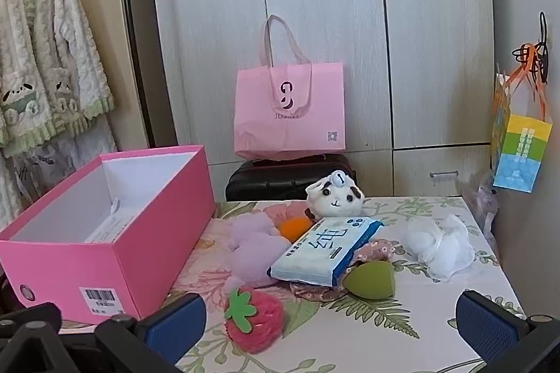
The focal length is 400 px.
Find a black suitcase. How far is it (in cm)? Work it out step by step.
Location: (270, 176)
Opposite edges: (227, 184), (356, 173)
Span in pixels = √((356 − 227)² + (184 − 173)²) = 129 px
Actual span ≈ 36.3 cm
Distance from the camera = focal length × actual span ÷ span in pixels = 400 × 36.3 ÷ 129 = 112.6 cm
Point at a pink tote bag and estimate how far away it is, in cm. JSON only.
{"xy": [289, 109], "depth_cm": 106.4}
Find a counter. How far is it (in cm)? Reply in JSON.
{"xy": [435, 340], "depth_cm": 34.1}
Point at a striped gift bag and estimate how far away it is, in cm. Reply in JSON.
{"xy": [520, 144], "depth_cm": 79.6}
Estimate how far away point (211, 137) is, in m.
1.214
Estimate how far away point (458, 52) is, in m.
1.100
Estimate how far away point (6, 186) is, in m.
0.866
